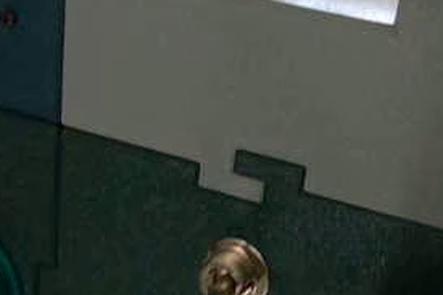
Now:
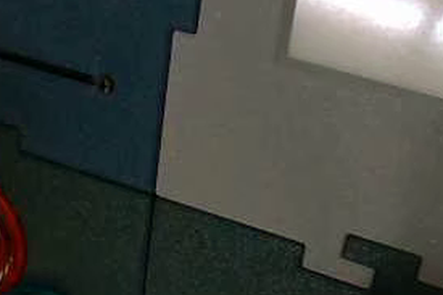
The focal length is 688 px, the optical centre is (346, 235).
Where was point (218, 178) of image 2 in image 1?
[116, 102]
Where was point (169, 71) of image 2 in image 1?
[66, 1]
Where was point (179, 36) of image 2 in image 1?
out of view
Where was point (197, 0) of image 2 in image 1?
out of view
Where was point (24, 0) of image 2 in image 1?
out of view
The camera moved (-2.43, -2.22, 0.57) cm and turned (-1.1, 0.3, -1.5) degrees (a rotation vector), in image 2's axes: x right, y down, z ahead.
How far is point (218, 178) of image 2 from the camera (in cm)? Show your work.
Match in image 1: (116, 102)
Lens distortion: small
With the camera's turn undone = (116, 102) rotated by (1.1, -0.3, 1.5) degrees = (115, 82)
Disparity in x = 115 − 218 = -103 px
Pixels from centre = 115 − 346 = -231 px
Depth = (focal length × move right − pixels from centre × move ahead) / disparity = (688 × (-2.43) − (-231) × 0.57) / (-103) = (-1671.84 − (-131.67)) / (-103) = -1540.17 / (-103) = 15.0 cm
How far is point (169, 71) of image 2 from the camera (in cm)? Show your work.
Match in image 1: (66, 1)
Lens distortion: small
With the camera's turn undone = (66, 1) rotated by (1.1, -0.3, 1.5) degrees = (66, -22)
Disparity in x = 66 − 169 = -103 px
Pixels from centre = 66 − 346 = -280 px
Depth = (focal length × move right − pixels from centre × move ahead) / disparity = (688 × (-2.43) − (-280) × 0.57) / (-103) = (-1671.84 − (-159.6)) / (-103) = -1512.24 / (-103) = 14.7 cm
